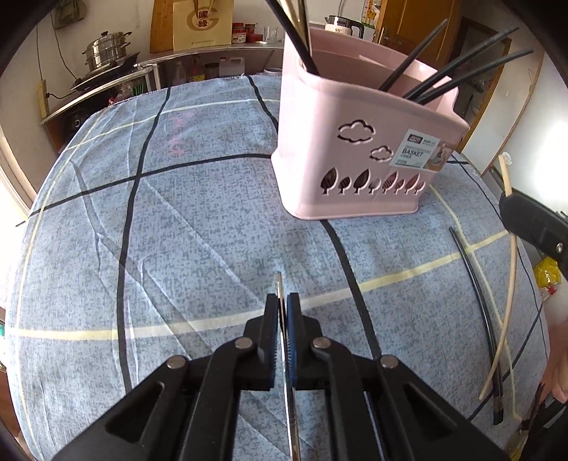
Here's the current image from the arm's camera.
How much further away from here is the point at (191, 283) than the point at (322, 366)? Use mm. 64 millimeters
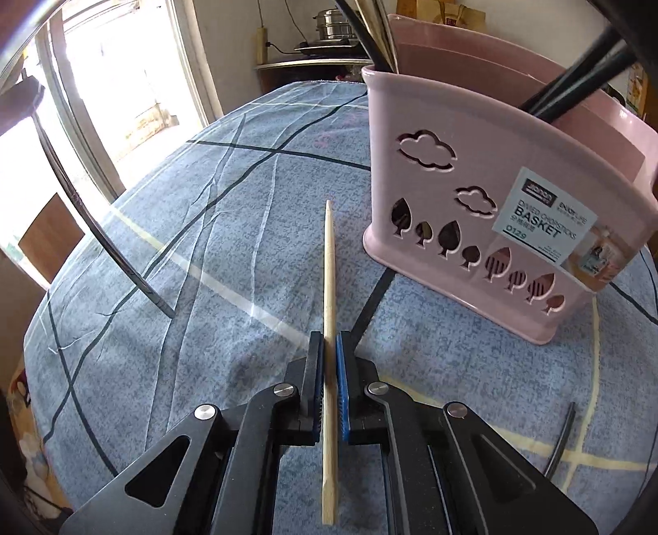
How much further away from here is the point at (353, 109) than the point at (517, 420)? Use mm. 215 millimeters
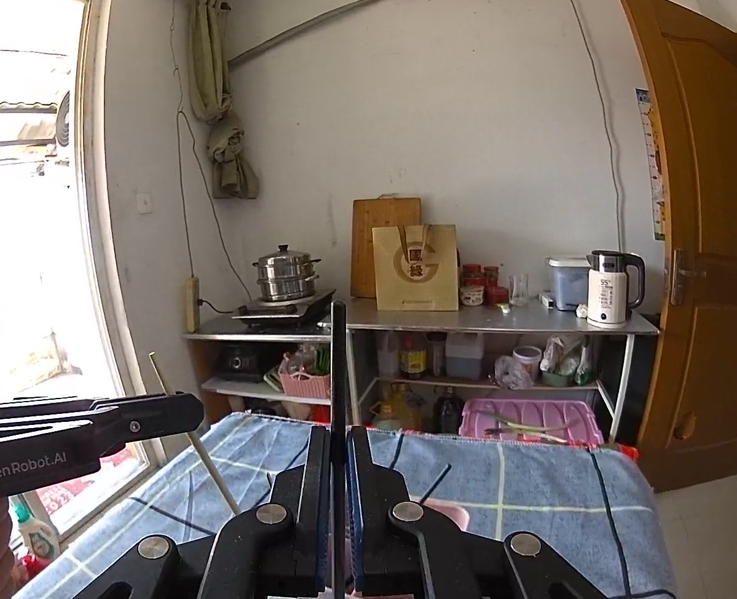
How much further away from here is the point at (193, 100) than the point at (89, 579)? Use mm. 1192 millimeters
